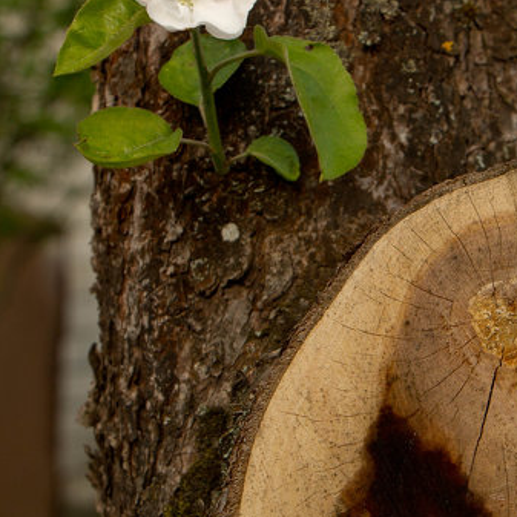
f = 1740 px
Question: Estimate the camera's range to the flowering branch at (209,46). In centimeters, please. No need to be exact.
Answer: 51 cm

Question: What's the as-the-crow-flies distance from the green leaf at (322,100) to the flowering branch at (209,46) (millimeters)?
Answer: 44 mm

